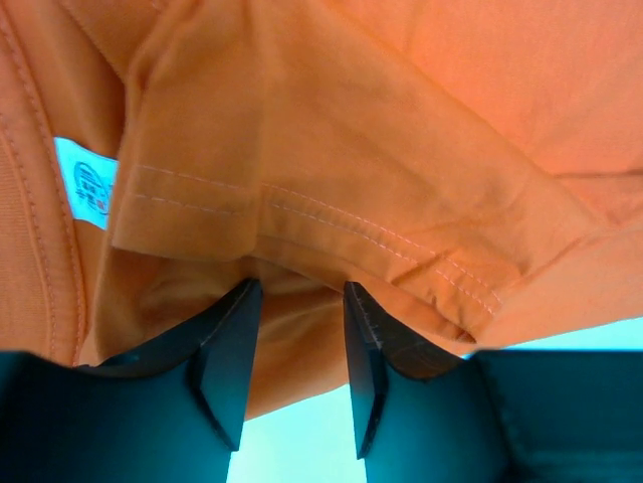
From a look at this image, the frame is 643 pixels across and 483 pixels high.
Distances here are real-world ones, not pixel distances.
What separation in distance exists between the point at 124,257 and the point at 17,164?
1.43 inches

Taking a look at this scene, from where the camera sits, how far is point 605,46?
13.3cm

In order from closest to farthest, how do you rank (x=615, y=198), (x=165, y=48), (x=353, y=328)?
(x=165, y=48) < (x=353, y=328) < (x=615, y=198)

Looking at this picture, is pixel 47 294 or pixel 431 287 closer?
pixel 47 294

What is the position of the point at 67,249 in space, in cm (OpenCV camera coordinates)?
(-7.7, 0.1, 12.2)

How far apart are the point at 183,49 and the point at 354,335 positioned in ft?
0.297

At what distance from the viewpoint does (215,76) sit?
0.096 metres

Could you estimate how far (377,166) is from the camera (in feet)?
0.423

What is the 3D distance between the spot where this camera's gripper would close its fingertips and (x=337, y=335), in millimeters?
30

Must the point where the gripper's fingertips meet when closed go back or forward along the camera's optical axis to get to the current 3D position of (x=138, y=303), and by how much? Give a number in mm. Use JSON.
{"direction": "back", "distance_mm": 27}

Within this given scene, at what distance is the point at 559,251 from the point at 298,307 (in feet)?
0.385

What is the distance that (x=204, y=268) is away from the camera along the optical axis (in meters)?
0.129

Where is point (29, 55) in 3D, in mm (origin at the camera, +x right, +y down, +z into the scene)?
(-67, -44, 92)

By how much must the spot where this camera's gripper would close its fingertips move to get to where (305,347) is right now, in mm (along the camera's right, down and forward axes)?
(2, 26, 16)

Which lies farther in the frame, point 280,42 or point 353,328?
point 353,328

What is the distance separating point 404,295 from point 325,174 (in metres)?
0.065

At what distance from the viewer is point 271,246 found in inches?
5.21

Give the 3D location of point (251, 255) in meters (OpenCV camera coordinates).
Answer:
(-0.021, 0.003, 0.132)

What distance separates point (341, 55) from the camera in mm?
106

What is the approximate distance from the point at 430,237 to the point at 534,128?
5.5cm

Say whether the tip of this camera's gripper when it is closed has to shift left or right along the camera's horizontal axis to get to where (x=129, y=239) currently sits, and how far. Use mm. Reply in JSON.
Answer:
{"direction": "left", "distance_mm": 41}

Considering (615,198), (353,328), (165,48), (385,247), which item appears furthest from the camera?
(615,198)

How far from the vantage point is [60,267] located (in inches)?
4.88

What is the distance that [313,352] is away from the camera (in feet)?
0.543

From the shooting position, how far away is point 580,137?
15.2 cm

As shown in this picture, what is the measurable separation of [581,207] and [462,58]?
9.0 cm

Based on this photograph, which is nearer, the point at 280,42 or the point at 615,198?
the point at 280,42
